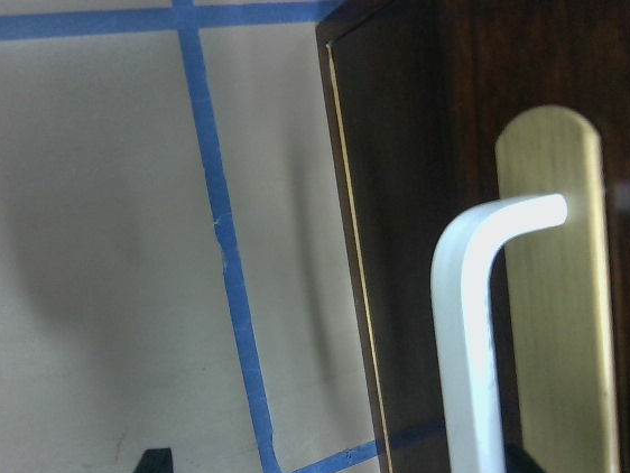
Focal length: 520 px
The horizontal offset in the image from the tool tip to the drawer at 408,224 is 3.8 cm to the right.
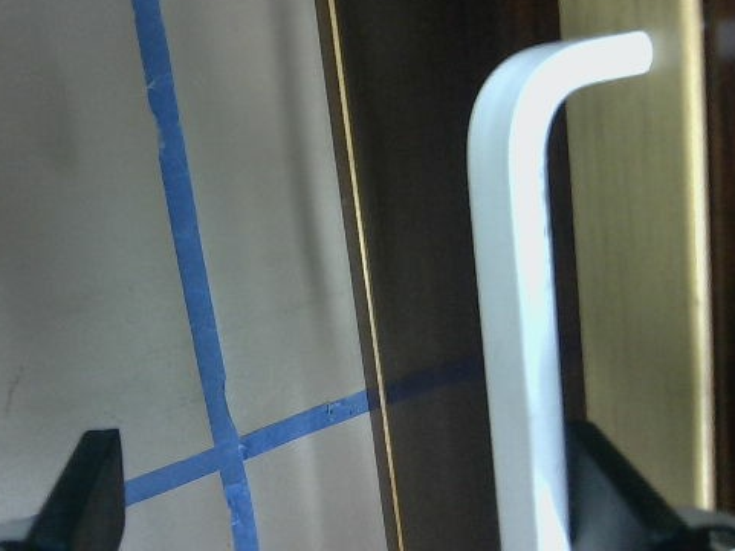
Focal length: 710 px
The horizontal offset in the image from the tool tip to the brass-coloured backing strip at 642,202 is 5.6 cm to the right.
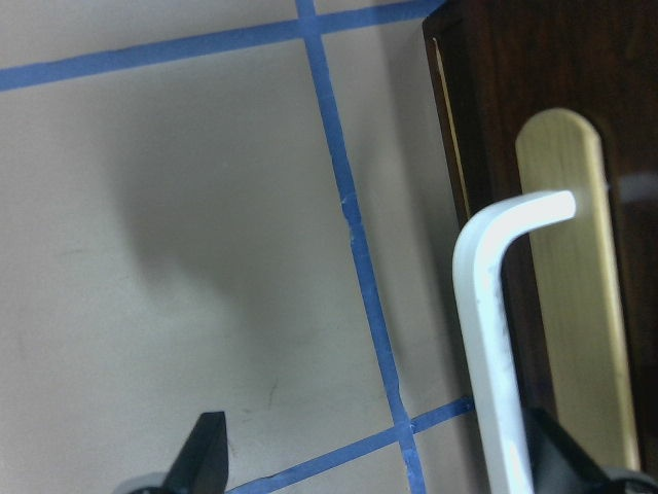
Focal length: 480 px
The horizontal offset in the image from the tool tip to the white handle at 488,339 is 4.0 cm to the right.
